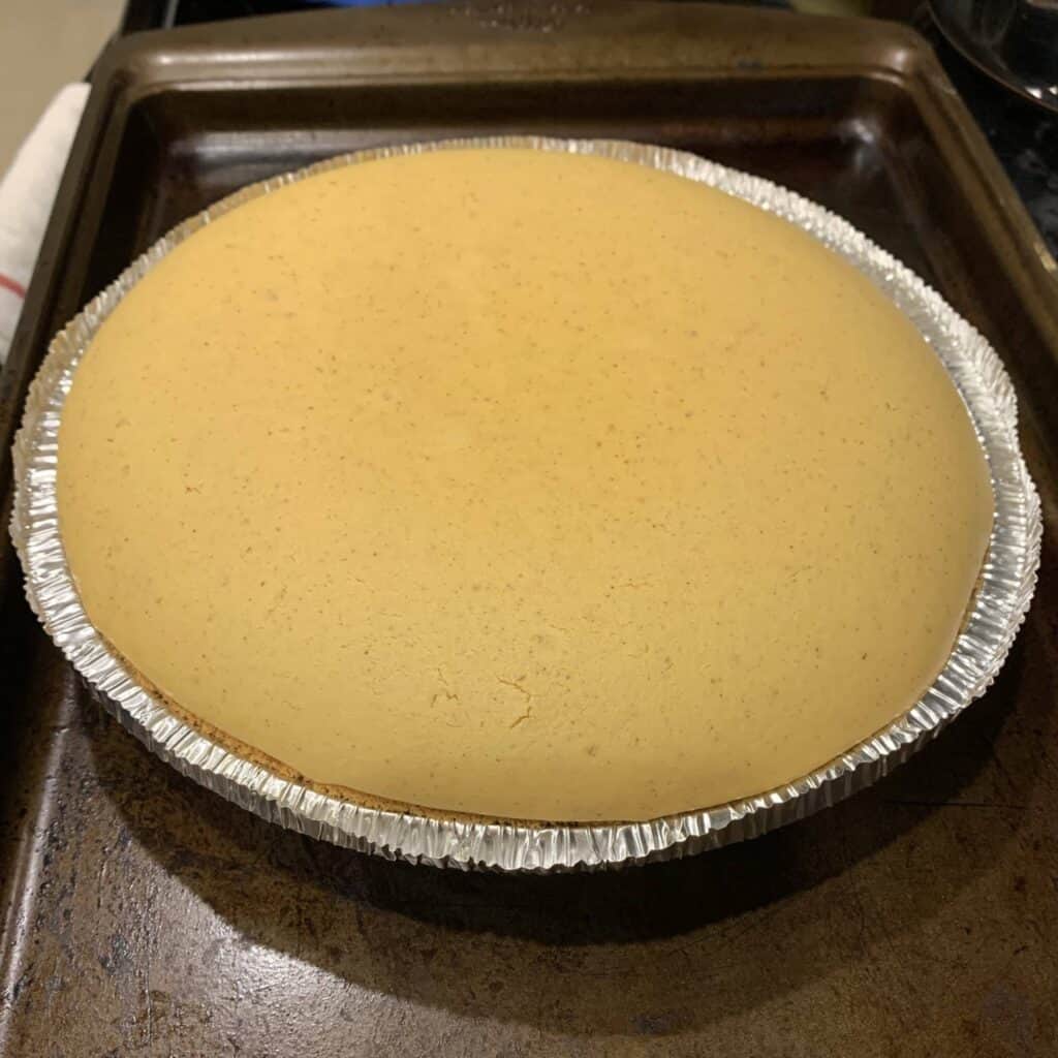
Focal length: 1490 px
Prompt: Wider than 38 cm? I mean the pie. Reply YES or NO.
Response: NO

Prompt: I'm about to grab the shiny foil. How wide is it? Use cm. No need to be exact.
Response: 23

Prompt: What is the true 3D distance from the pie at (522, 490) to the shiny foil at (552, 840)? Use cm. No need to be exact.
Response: 8

